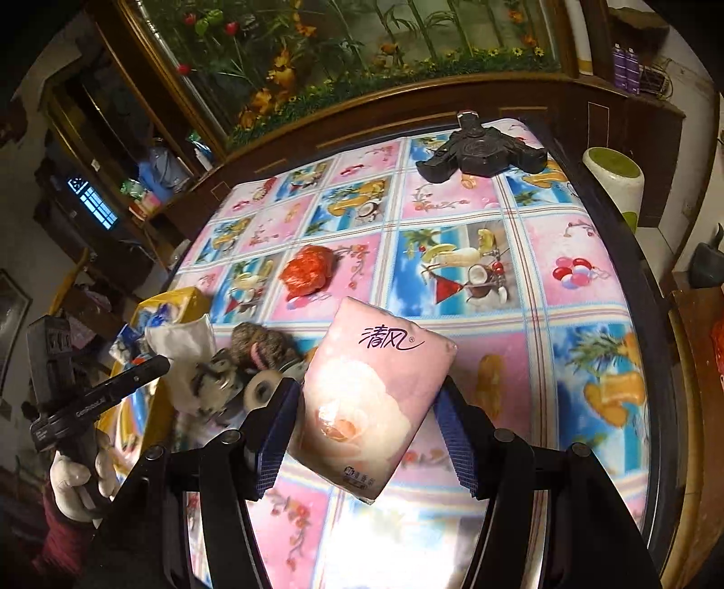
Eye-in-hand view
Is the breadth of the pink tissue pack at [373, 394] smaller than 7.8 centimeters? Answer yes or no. Yes
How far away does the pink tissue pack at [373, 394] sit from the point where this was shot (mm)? 104
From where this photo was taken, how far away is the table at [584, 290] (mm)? 198
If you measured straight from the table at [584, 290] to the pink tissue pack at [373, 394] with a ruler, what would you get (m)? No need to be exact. 0.22
